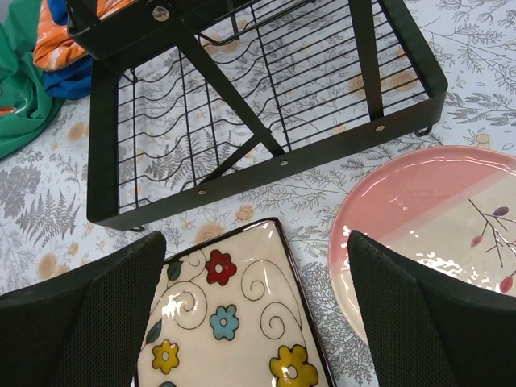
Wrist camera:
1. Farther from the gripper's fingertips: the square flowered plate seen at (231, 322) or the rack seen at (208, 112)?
the rack
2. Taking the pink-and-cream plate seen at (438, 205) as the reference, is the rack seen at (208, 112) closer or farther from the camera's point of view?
farther
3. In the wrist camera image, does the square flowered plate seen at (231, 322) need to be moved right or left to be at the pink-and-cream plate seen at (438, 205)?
right
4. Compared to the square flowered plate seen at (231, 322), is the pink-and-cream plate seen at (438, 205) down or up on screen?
up
